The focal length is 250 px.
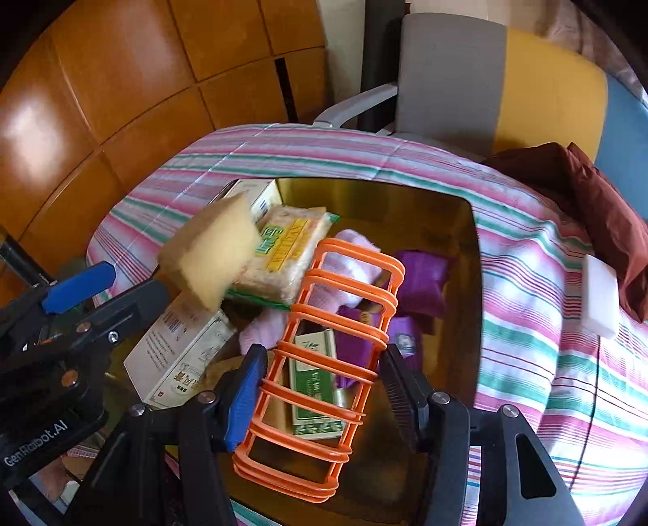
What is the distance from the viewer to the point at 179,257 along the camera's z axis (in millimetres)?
133

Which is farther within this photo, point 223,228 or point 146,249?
point 146,249

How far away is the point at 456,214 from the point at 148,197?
0.569 meters

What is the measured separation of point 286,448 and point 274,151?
0.453m

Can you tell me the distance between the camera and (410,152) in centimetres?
34.9

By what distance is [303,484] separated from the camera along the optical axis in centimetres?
8.3

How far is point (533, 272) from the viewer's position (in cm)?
18.9

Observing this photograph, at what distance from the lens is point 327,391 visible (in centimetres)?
13.3

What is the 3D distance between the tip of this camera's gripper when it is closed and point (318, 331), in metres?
0.031

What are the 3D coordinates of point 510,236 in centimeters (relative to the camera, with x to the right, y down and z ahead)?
(21.6, -4.6, 22.4)

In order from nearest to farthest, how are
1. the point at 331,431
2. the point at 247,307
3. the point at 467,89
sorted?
the point at 331,431
the point at 247,307
the point at 467,89

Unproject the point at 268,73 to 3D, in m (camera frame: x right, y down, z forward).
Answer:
(-0.233, -0.890, 0.803)

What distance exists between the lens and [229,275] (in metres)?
0.163

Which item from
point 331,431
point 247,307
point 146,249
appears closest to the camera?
point 331,431

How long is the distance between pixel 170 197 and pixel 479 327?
0.507m

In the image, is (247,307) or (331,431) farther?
(247,307)

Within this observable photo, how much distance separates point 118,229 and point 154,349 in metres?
0.415

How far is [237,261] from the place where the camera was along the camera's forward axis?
0.168 metres

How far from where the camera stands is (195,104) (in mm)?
663

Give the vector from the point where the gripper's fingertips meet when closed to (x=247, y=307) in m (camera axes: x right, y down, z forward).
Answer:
(-0.057, -0.013, 0.053)

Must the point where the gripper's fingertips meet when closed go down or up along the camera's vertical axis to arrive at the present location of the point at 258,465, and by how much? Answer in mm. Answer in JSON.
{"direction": "down", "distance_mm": 52}

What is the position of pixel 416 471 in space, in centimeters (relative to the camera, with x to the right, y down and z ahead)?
(6.4, 13.2, 12.2)

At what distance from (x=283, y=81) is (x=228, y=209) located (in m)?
1.132

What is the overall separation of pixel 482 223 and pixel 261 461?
0.317 meters

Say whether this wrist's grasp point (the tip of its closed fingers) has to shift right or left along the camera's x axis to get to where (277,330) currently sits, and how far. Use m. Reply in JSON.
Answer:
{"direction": "left", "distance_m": 0.030}

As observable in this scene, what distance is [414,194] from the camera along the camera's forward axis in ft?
0.727
